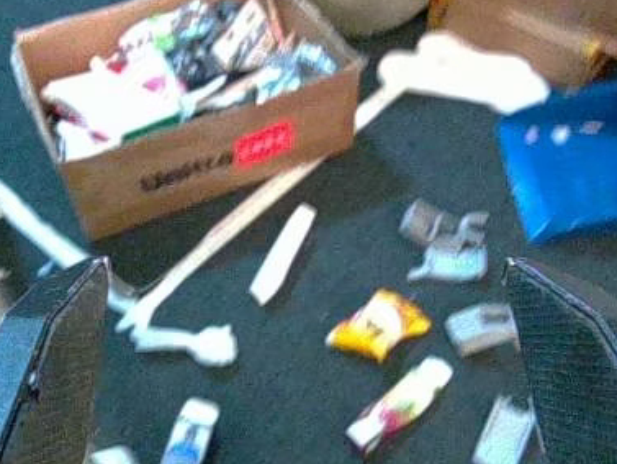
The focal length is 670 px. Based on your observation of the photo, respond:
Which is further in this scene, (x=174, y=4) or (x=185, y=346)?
(x=174, y=4)

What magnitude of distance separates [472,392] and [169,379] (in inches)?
15.59

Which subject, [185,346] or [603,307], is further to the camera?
[185,346]

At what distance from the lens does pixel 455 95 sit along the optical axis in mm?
1190

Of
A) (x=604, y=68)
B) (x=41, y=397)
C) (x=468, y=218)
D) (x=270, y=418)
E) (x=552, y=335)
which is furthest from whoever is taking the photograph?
(x=604, y=68)

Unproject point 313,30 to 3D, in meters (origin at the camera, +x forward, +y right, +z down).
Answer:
(1.075, 0.007, -0.332)

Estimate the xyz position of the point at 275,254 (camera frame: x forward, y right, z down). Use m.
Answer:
(0.970, -0.050, 0.032)

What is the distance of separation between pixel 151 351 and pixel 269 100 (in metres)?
0.392

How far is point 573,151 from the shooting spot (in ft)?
3.691

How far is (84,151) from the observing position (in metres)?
0.948

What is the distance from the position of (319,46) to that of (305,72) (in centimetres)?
4.9

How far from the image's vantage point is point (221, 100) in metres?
1.025

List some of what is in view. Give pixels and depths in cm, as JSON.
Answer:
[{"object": "white strip", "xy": [283, 253], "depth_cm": 97.0}, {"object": "can", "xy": [184, 453], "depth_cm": 81.2}, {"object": "yellow wrapper", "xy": [378, 325], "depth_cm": 89.0}, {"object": "open cardboard box", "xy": [195, 145], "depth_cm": 94.9}, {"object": "small bottle-like packet", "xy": [398, 404], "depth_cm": 85.2}]

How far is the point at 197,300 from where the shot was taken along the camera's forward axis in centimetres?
95.7

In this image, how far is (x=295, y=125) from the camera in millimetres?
1014

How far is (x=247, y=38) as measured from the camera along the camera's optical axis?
1132 millimetres

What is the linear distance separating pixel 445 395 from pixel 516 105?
55.7 centimetres

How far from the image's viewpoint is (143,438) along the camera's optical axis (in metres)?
0.845
